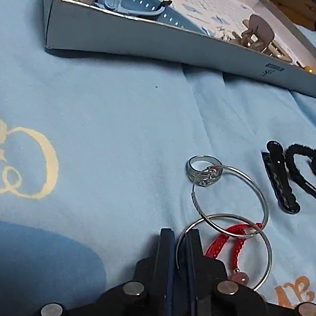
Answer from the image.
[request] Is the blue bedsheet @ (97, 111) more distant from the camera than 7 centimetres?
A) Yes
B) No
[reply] A
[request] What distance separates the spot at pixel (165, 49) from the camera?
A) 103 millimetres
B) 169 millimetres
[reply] B
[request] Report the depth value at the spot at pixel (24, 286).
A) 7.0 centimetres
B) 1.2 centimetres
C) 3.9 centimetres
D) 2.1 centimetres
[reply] A
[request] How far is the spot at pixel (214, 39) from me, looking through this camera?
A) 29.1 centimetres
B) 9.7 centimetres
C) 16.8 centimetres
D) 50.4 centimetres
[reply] C
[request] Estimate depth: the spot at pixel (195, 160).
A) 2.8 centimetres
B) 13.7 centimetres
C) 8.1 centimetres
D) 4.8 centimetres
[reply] B
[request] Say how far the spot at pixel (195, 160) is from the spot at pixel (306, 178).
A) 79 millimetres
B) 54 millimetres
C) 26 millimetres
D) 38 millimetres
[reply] A
